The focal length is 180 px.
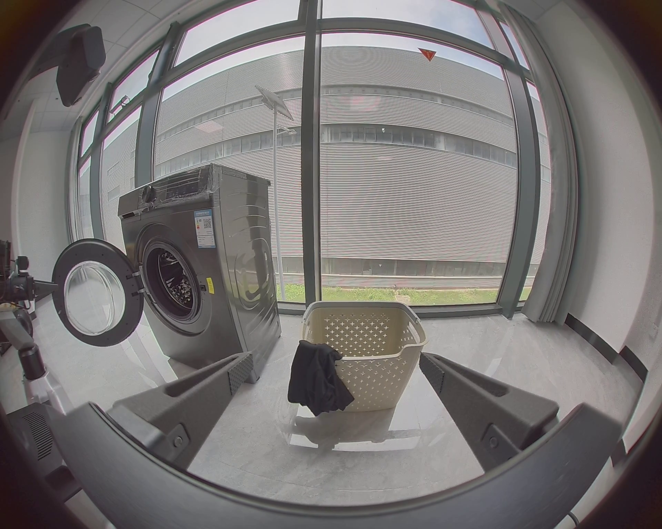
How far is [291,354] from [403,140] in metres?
1.313

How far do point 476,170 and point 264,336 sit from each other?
1.529 meters

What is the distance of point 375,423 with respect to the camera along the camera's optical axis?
0.493 m

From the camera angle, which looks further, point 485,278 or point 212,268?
point 485,278

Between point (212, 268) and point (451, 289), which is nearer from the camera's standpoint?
point (212, 268)

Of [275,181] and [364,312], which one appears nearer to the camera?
[364,312]

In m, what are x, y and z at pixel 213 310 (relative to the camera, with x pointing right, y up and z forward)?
(-0.393, -0.157, 0.526)

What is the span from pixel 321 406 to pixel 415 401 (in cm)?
42.6

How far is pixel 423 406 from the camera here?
1.753ft

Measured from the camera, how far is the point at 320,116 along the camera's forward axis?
83.0 cm

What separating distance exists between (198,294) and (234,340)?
0.665ft

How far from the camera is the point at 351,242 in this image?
41.71 inches

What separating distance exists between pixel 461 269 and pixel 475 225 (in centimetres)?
31.0

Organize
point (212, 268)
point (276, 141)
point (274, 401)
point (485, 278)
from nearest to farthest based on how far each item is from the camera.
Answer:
point (212, 268)
point (274, 401)
point (276, 141)
point (485, 278)

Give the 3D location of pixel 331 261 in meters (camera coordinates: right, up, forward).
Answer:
(0.002, 0.019, 1.109)

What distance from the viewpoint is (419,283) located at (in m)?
1.111

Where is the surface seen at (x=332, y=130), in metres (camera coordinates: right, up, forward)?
(0.009, 0.747, 0.855)

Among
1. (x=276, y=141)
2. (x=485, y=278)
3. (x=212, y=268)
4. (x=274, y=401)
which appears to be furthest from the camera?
(x=485, y=278)

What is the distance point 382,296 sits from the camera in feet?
3.794

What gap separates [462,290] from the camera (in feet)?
3.622

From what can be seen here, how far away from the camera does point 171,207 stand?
42.5 centimetres

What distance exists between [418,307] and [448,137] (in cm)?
111.3

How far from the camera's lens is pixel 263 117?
88.0 centimetres
